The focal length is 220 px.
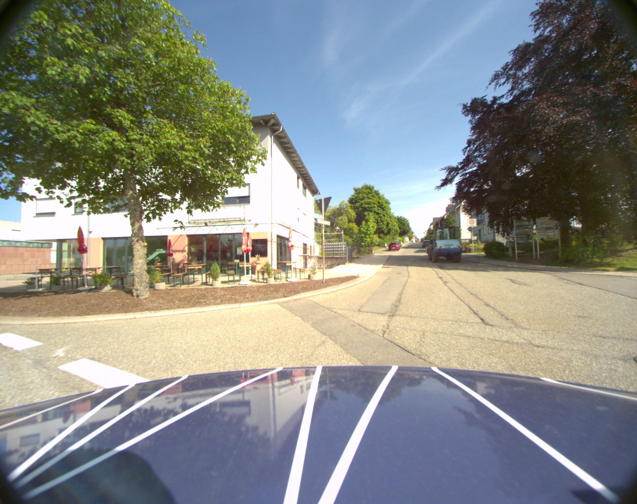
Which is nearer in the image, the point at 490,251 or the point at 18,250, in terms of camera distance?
the point at 490,251

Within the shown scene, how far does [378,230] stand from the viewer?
35.6 m

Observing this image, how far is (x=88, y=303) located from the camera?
261 inches

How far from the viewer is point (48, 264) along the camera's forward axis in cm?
2494

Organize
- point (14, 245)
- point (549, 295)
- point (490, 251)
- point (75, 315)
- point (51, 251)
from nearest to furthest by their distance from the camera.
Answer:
point (75, 315), point (549, 295), point (490, 251), point (14, 245), point (51, 251)

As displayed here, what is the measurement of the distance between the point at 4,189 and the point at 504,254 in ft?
80.9

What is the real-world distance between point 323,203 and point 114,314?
734 cm

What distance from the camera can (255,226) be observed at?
499 inches

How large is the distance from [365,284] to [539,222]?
542 inches

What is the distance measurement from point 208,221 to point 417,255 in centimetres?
1902

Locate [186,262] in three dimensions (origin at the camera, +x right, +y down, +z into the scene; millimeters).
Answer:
(-8141, 504, 13697)

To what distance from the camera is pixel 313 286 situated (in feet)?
29.5

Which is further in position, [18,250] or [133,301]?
[18,250]

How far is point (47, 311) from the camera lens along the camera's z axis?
6035 millimetres

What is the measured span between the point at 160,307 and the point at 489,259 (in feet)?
61.5

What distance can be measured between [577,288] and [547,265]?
6.89m

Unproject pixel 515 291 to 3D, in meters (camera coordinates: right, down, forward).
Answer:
(6.05, 1.16, 6.92)

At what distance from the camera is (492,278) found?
9319mm

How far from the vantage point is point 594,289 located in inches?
274

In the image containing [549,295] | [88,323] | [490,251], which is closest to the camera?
[88,323]

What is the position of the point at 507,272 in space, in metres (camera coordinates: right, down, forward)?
(9.00, 0.84, 10.73)

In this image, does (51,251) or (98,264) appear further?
(51,251)

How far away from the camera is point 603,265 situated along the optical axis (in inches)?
446
